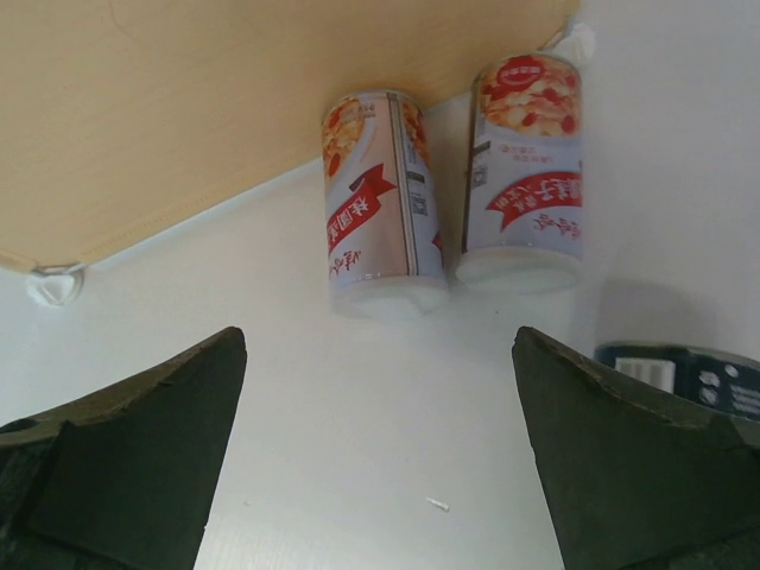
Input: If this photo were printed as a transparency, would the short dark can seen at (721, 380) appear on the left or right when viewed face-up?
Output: right
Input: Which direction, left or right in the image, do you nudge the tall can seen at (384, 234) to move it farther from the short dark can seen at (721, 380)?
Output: left
